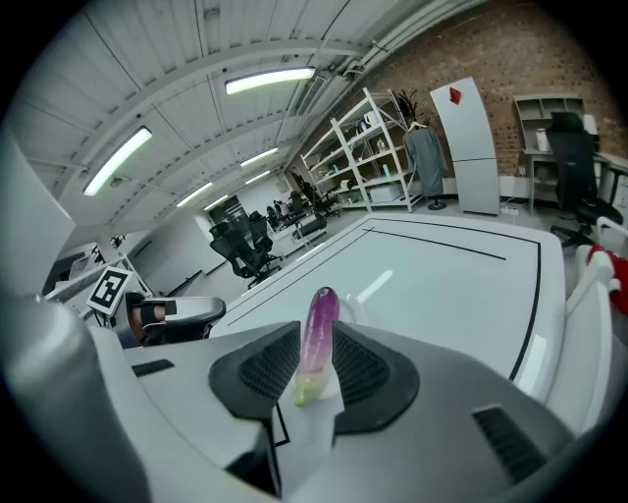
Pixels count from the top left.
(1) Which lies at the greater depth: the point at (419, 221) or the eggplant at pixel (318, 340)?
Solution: the point at (419, 221)
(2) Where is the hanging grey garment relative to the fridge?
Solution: The grey garment hangs next to the fridge, on its left.
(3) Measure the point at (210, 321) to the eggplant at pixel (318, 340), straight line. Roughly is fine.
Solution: 13 centimeters
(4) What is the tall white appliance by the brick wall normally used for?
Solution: It looks like a fridge, which is used to keep food and drinks cold.
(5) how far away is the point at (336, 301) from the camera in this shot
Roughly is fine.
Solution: 21 centimeters
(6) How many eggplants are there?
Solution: There is one eggplant.
